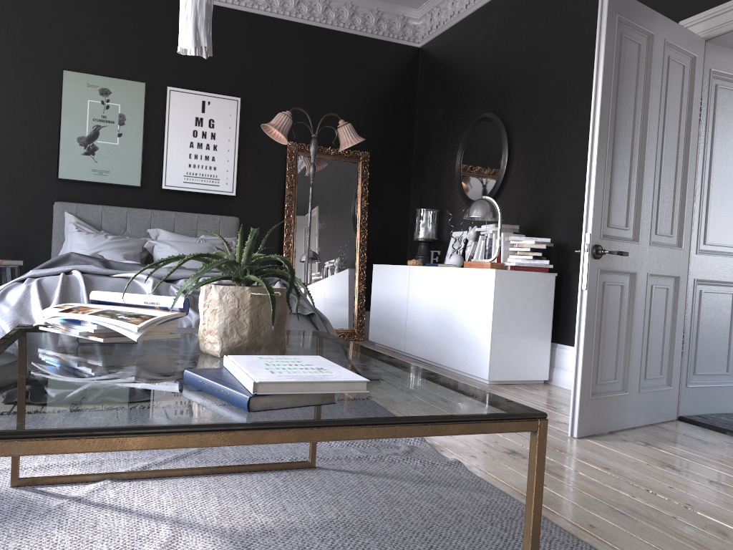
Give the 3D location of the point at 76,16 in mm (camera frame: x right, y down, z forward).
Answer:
(-2850, -2672, 6246)

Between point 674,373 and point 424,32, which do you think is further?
point 424,32

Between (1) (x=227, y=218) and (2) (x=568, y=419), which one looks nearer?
(2) (x=568, y=419)

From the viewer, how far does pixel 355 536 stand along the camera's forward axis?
1.95 meters

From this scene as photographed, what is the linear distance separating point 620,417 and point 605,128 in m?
1.60

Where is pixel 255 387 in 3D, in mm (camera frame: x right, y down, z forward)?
(-194, 174, 1109)

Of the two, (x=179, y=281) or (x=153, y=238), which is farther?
(x=153, y=238)

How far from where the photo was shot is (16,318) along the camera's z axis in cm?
368

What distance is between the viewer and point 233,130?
682 centimetres

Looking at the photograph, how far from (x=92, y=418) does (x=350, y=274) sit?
249 inches

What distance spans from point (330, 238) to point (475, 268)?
252cm

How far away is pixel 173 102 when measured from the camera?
658cm

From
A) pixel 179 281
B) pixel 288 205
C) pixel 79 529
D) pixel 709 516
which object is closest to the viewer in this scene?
pixel 79 529

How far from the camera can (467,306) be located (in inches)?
201

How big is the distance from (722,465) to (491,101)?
4.11 metres

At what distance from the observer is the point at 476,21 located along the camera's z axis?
21.2 ft

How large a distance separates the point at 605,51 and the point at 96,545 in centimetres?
317

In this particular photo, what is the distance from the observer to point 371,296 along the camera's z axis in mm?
7565

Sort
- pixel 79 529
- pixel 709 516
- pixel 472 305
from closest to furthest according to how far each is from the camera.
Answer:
pixel 79 529 → pixel 709 516 → pixel 472 305

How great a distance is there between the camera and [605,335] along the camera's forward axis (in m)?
3.48

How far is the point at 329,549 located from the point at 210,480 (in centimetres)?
70

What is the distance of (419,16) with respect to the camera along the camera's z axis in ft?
24.6

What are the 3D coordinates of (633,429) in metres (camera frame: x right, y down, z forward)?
(1.53, 0.81, 3.65)
